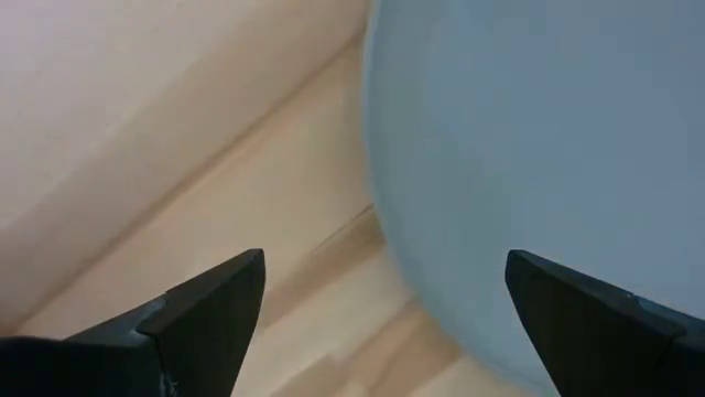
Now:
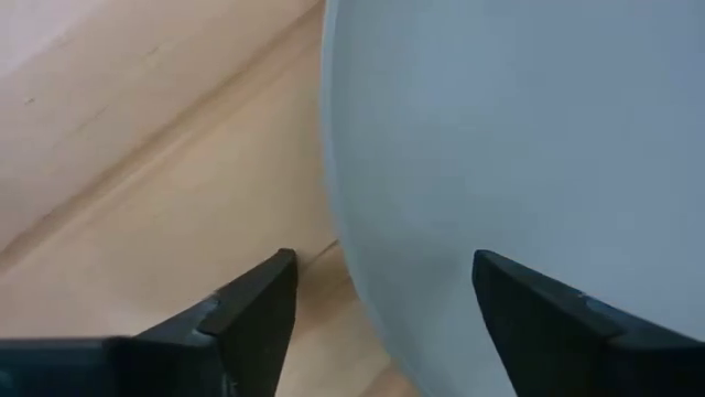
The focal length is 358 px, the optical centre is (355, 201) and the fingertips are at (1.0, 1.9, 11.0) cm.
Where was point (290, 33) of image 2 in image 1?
[340, 56]
